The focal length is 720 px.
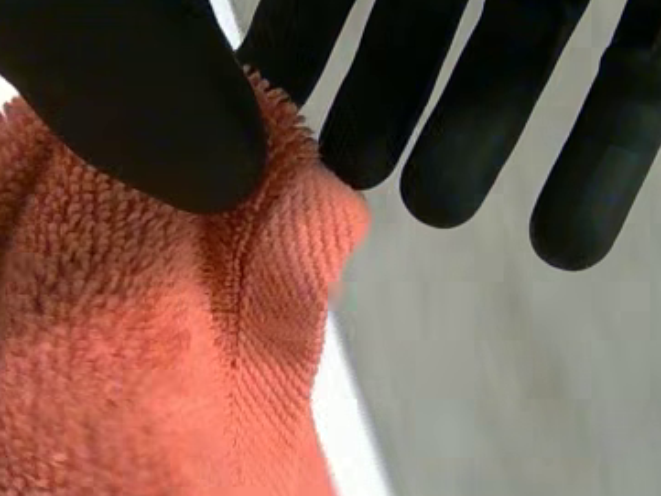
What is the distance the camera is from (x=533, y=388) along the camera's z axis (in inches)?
23.38

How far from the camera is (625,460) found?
568 mm

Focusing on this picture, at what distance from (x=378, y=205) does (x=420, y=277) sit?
0.242 feet

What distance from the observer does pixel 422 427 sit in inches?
24.69

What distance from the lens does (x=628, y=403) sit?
568 millimetres

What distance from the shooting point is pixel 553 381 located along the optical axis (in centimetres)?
58.8

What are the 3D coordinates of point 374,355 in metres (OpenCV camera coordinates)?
(0.040, 0.096, 0.643)

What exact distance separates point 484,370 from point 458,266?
9.1 centimetres

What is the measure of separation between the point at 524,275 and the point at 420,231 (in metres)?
0.096

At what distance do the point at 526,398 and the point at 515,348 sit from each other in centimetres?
4.2

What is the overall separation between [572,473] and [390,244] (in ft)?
0.795

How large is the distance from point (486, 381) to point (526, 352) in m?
0.042

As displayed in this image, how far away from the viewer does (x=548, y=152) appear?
59.0 centimetres

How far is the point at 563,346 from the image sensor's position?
0.585m

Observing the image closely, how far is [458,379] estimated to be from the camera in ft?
2.021

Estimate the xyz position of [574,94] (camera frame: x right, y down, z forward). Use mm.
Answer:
(199, -126, 583)

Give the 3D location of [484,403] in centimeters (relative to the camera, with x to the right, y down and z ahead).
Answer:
(13.1, 13.2, 60.8)

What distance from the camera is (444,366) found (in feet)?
2.036
